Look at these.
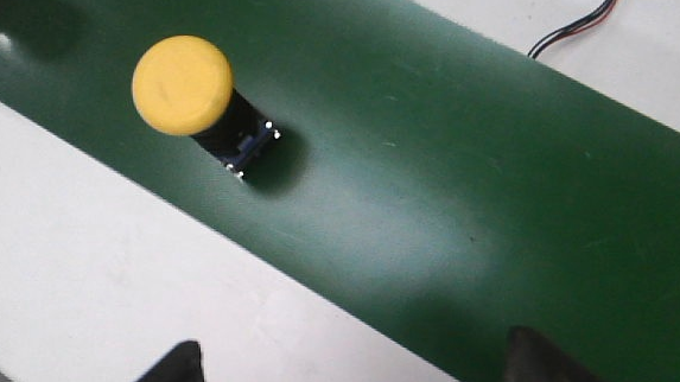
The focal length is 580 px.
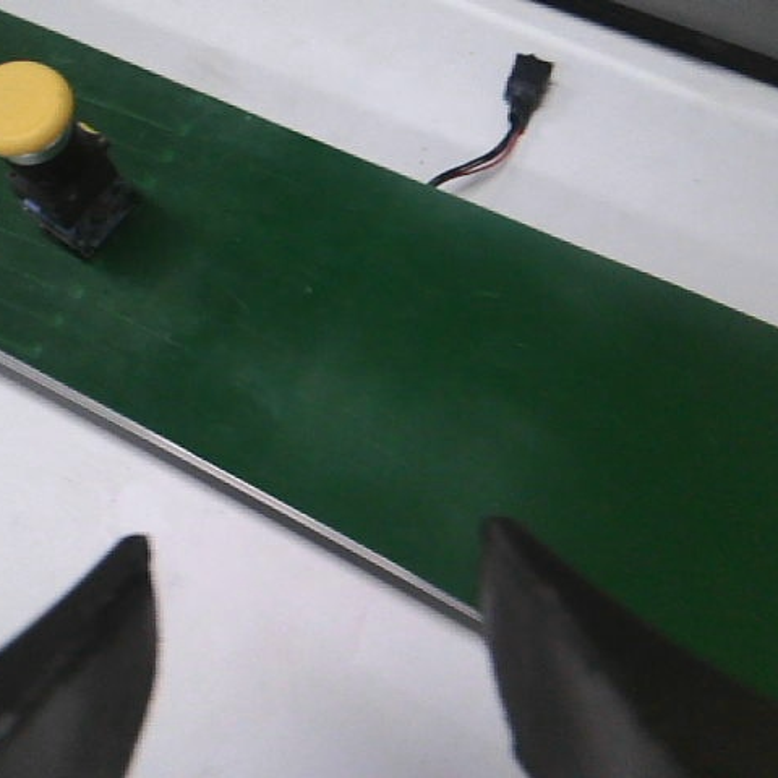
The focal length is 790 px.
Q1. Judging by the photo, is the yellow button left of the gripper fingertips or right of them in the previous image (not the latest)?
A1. left

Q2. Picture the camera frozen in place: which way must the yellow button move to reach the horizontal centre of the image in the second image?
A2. right

